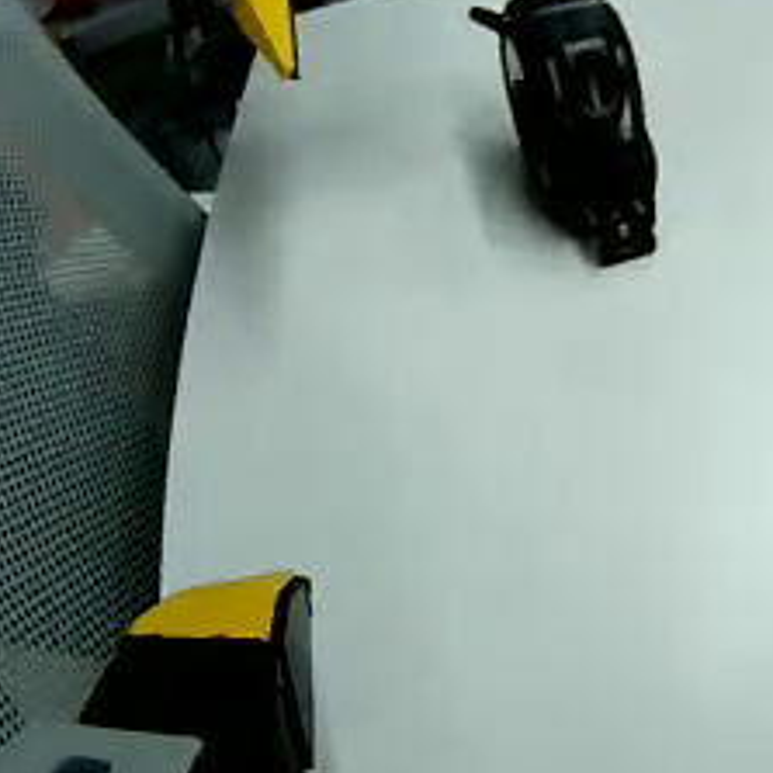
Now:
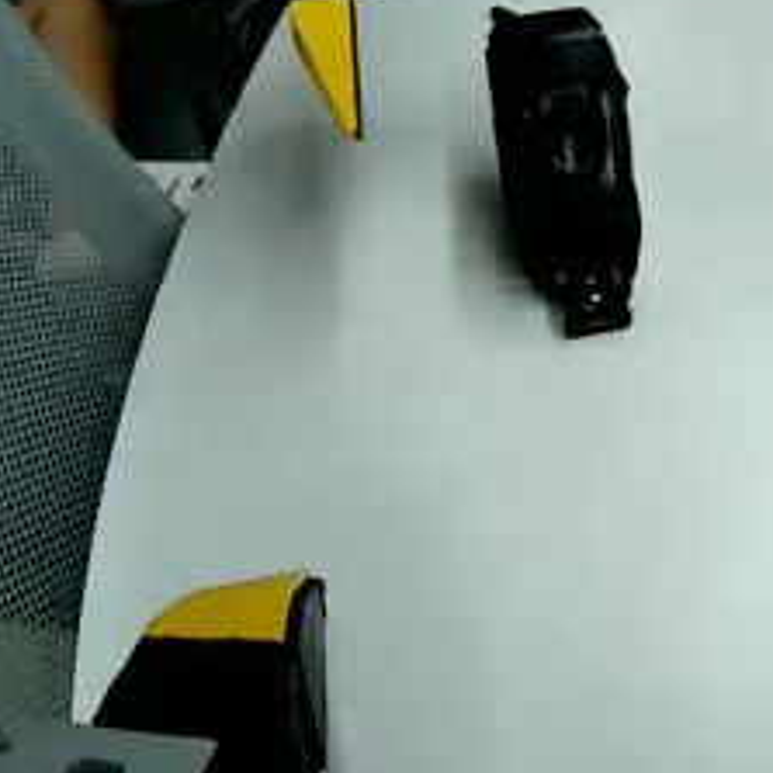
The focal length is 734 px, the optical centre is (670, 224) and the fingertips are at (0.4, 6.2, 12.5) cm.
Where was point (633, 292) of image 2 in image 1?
[650, 226]
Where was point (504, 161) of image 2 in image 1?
[519, 123]
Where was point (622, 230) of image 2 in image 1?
[639, 169]
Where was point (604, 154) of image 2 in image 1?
[622, 99]
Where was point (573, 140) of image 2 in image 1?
[598, 86]
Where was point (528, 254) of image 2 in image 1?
[553, 201]
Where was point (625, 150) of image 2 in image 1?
[637, 97]
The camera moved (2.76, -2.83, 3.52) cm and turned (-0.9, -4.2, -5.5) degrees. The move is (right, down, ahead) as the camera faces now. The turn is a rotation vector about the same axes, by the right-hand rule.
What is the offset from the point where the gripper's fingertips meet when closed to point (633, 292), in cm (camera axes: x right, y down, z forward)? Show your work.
In image 1: (650, 226)
Lens distortion: small
Without the rotation = (650, 226) rotated by (0.9, 4.2, 5.5) degrees = (704, 215)
Disparity in y = 215 − 292 = -77 px
Pixels from centre = 215 − 224 = -9 px
Depth = (focal length × move down − pixels from centre × move ahead) / disparity = (734 × (-2.83) − (-9) × 3.52) / (-77) = (-2077.22 − (-31.68)) / (-77) = -2045.54 / (-77) = 26.6 cm
Right of the camera = (x − centre x) × depth / focal length = (633 − 670) × 26.6 / 734 = -1.3 cm
Down from the camera = (y − centre y) × depth / focal length = (292 − 224) × 26.6 / 734 = 2.5 cm
Offset = (right, down, depth) − fingertips = (-1.3, 2.5, 26.6) − (0.4, 6.2, 12.5) = (-1.7, -3.7, 14.1) cm
Between the fingers? no
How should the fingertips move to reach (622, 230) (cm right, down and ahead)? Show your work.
In image 1: (639, 169)
Lens distortion: small
Without the rotation = (639, 169) rotated by (0.9, 4.2, 5.5) degrees = (699, 157)
Disparity in x = 699 − 622 = 77 px
Pixels from centre = 699 − 670 = 29 px
Depth = (focal length × move right − pixels from centre × move ahead) / disparity = (734 × 2.76 − 29 × 3.52) / 77 = (2025.84 − 102.08) / 77 = 1923.76 / 77 = 25.0 cm
Right of the camera = (x − centre x) × depth / focal length = (622 − 670) × 25.0 / 734 = -1.6 cm
Down from the camera = (y − centre y) × depth / focal length = (230 − 224) × 25.0 / 734 = 0.2 cm
Offset = (right, down, depth) − fingertips = (-1.6, 0.2, 25.0) − (0.4, 6.2, 12.5) = (-2.0, -6.0, 12.5) cm
Between the fingers? no
